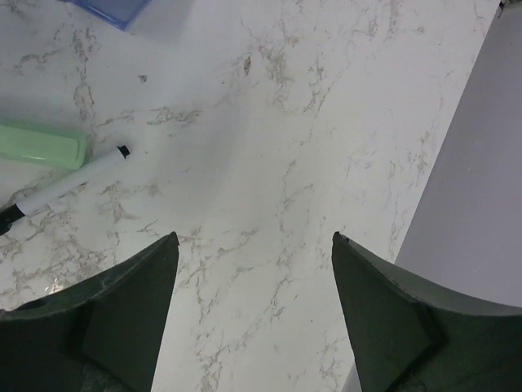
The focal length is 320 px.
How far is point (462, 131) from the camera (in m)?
0.461
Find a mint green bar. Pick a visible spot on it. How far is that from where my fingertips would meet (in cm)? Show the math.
Where the fingertips would meet: at (255, 241), depth ≈ 14.9 cm
Mint green bar: at (26, 140), depth ≈ 18.5 cm
Forward = object depth − fingertip depth = 18.5 − 14.9 = 3.6 cm
Right of the fingertips ≈ -13.5 cm
Down from the fingertips ≈ -5.3 cm
Total distance = √(forward² + right² + down²) = √(3.6² + (-13.5)² + (-5.3)²) = 14.9 cm
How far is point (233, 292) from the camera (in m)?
0.284
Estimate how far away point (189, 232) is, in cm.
25.2
